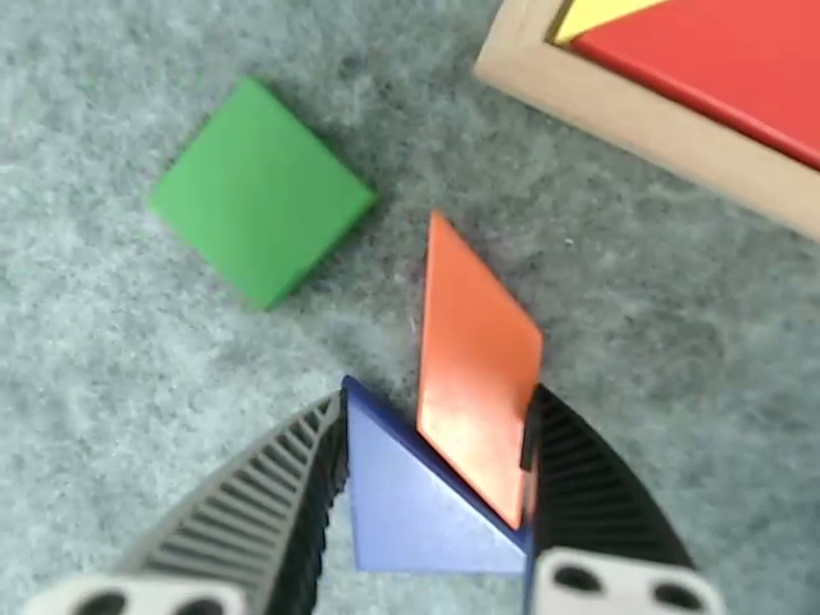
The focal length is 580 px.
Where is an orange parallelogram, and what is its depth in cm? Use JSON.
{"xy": [477, 372], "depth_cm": 12.3}
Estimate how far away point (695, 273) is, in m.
0.121
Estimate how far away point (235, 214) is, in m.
0.121
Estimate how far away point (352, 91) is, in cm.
12.0
